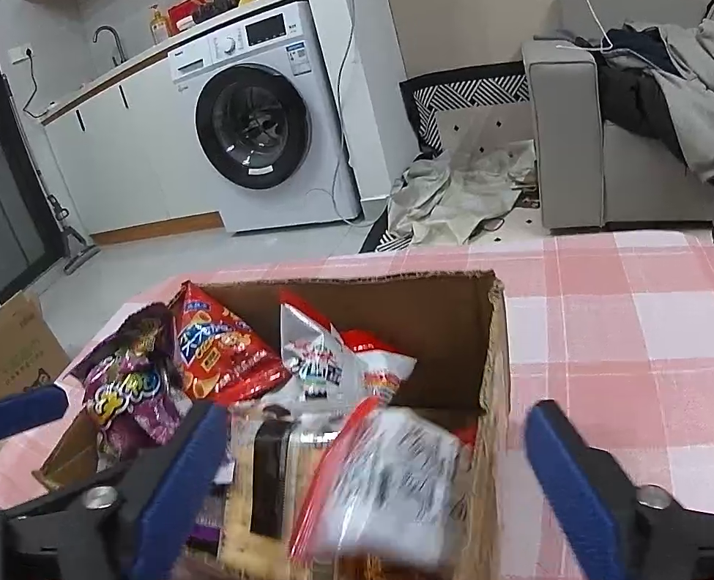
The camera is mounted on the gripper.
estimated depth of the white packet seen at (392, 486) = 0.129 m
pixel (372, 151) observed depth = 1.726 m
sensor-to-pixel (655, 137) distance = 1.010 m
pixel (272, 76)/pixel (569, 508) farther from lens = Pixel (272, 76)
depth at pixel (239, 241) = 2.105 m
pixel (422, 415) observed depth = 0.279 m
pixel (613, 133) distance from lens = 1.081 m
